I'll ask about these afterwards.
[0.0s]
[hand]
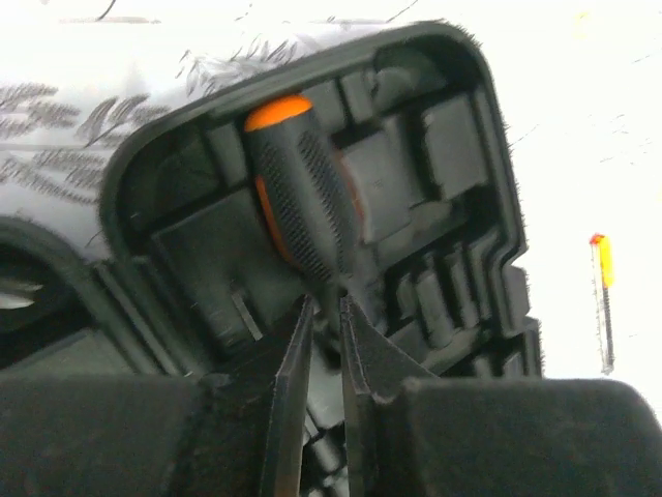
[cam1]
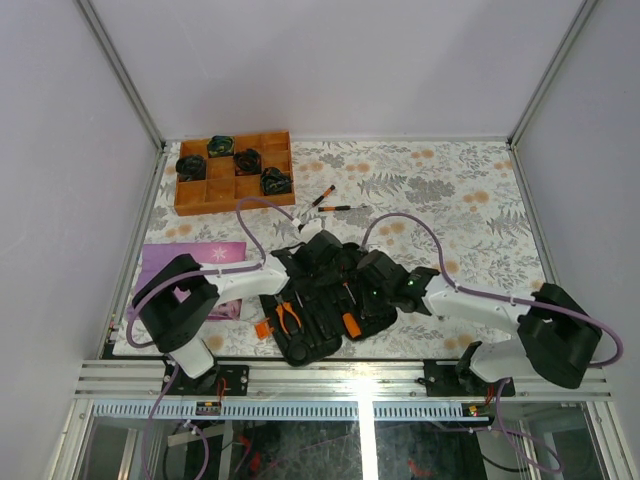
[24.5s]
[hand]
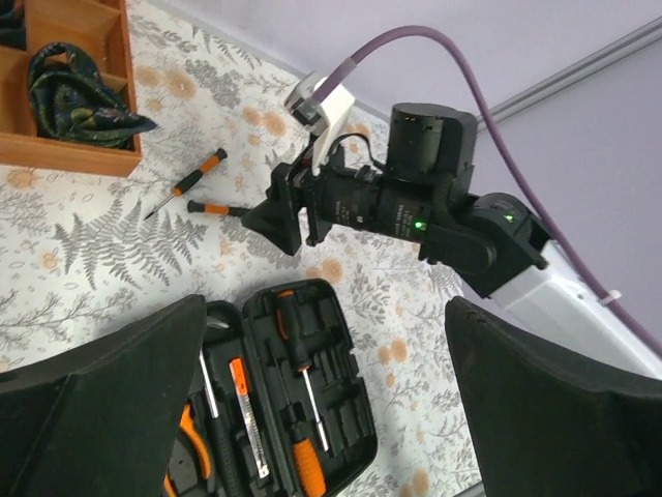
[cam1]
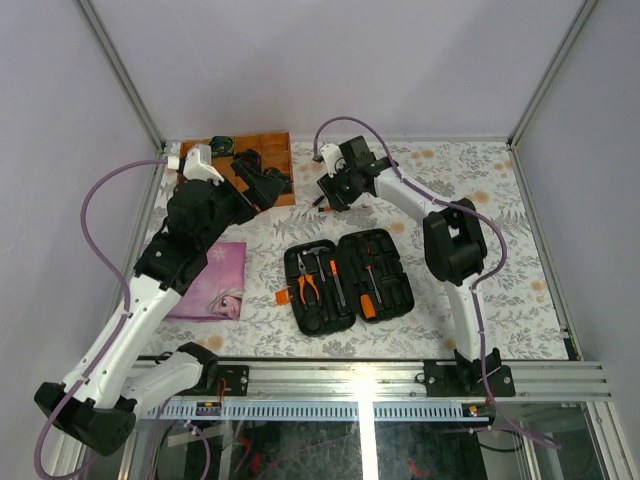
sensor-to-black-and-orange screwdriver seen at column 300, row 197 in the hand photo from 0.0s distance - 13.0 centimeters
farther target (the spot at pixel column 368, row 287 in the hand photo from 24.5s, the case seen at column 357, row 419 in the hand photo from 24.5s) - The spot at pixel column 368, row 287 in the hand photo from 24.5s
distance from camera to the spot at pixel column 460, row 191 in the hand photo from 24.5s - 34.3 centimeters
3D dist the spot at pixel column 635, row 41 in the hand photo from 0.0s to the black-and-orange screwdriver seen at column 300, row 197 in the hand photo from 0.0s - 22.5 centimeters
